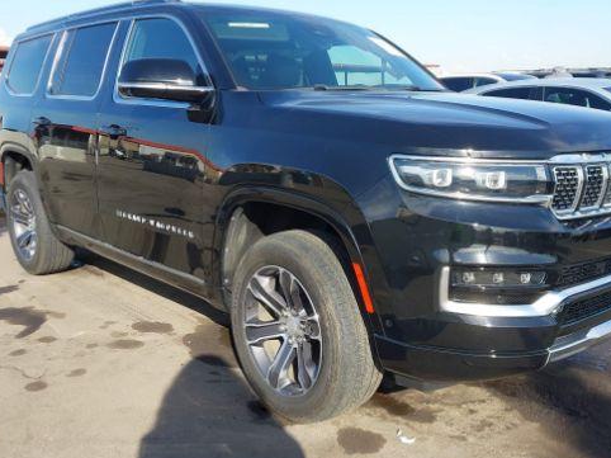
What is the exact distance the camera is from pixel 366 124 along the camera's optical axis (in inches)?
101

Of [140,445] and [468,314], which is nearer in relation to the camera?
[468,314]

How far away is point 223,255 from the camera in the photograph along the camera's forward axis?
325 cm

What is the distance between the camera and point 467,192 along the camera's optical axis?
234 cm

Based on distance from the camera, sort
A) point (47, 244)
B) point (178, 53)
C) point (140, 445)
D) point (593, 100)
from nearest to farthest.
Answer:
1. point (140, 445)
2. point (178, 53)
3. point (47, 244)
4. point (593, 100)

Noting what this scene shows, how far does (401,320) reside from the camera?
2.44 metres

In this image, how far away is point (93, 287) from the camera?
5267mm

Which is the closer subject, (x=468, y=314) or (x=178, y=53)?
(x=468, y=314)

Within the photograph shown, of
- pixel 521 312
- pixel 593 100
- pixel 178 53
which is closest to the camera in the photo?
pixel 521 312

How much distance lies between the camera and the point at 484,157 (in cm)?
232

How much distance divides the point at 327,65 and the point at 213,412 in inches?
80.5

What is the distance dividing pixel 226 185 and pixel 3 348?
1.97 metres

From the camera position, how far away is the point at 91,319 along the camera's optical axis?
4.52 m

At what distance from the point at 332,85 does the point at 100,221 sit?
1775 millimetres

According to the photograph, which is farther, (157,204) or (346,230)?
(157,204)

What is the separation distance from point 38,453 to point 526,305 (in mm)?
2142

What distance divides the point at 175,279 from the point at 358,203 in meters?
1.57

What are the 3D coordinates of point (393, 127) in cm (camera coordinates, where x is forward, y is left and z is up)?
(249, -34, 39)

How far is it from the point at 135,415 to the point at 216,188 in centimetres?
116

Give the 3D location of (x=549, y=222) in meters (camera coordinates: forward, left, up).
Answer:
(2.33, -0.90, 0.02)

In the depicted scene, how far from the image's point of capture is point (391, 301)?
2.45 meters

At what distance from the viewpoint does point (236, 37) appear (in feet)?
11.6

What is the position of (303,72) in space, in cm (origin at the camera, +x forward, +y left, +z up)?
(362, 1, 88)
